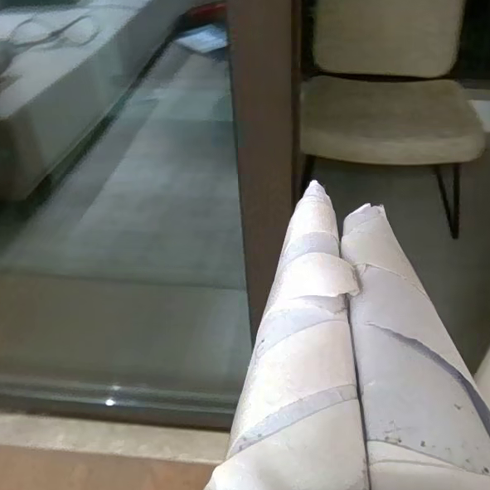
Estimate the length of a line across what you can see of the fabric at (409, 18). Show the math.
Real span: about 52.5 cm
Endpoints: (316, 16), (461, 20)
Apparent span = sqrt((461 - 316)^2 + (20 - 16)^2) = 145 px
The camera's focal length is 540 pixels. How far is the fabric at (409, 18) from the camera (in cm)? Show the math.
Depth = focal length * real span / apparent span = 540 * 52.5 / 145 = 195.5 cm
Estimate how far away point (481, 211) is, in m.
1.997
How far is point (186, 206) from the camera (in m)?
0.906
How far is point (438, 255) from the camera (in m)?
1.828
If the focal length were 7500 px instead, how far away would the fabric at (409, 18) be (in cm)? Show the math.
Depth = focal length * real span / apparent span = 7500 * 52.5 / 145 = 2715.5 cm
